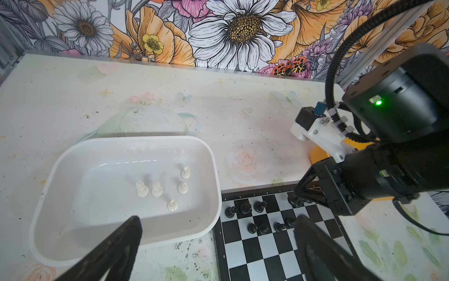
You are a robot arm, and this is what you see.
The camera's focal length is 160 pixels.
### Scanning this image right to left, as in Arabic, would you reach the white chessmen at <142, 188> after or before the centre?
After

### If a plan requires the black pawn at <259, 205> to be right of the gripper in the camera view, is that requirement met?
Yes

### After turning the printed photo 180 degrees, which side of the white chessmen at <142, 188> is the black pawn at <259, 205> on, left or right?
Left

